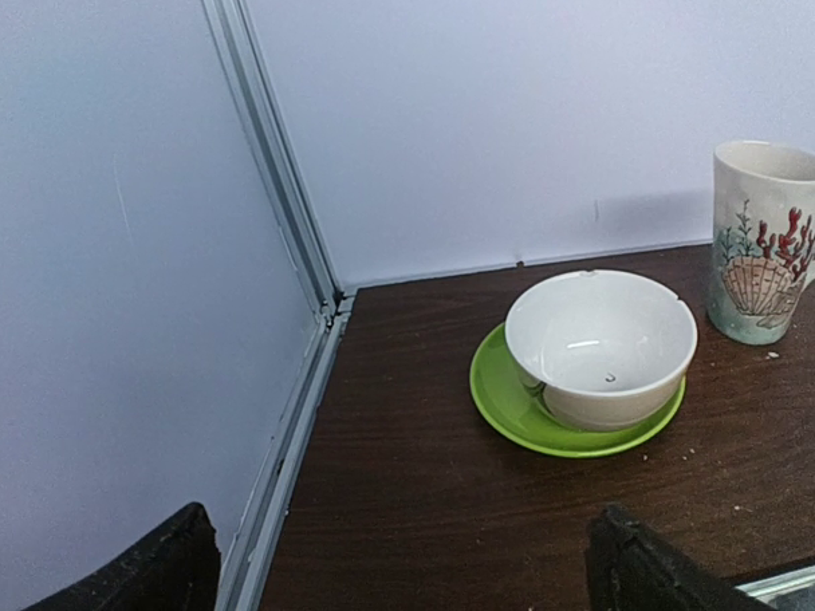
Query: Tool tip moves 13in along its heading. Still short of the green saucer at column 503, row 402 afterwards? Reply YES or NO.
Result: NO
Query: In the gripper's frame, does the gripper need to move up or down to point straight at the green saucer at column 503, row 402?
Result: Down
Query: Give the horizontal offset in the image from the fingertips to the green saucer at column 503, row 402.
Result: Right 2.7in
